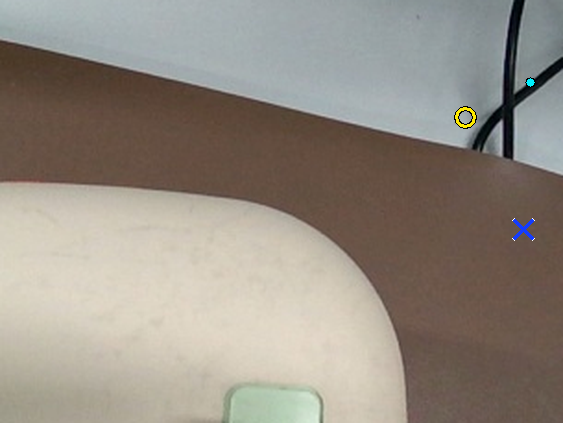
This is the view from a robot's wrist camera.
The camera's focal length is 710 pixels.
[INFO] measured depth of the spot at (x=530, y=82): 42.9 centimetres
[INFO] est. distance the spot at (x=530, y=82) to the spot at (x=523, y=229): 9.8 centimetres
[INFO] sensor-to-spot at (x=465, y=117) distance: 42.2 centimetres
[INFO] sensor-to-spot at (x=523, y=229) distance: 39.2 centimetres
